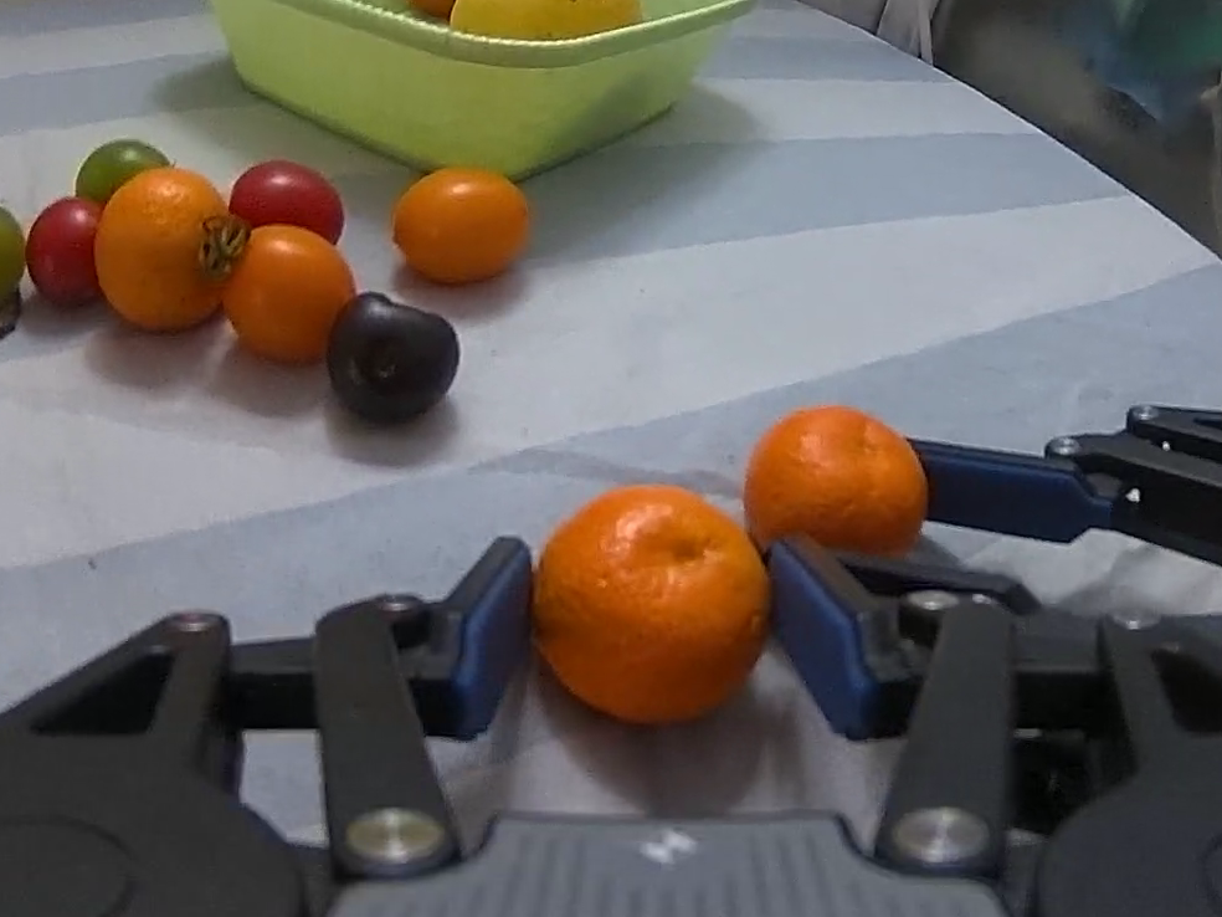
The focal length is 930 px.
For someone facing the lens head-on, which arm, left or right, could reach the lime-green basket at pixel (x=323, y=31) without crossing their body?
A) right
B) left
Answer: A)
Going by the picture, should the lime-green basket at pixel (x=323, y=31) be shifted right or left to make it less off-centre?
A) left
B) right
Answer: B)
Counting the orange tomato at pixel (x=461, y=223) and the red tomato at pixel (x=275, y=194), how many lie further left in the image than the red tomato at pixel (x=275, y=194): one or none?
A) none
B) one
Answer: A)
To approach the orange tomato at pixel (x=461, y=223) from the side away from the red tomato at pixel (x=275, y=194), do I come in from the left or right, in the camera view?
A) right
B) left
Answer: A)
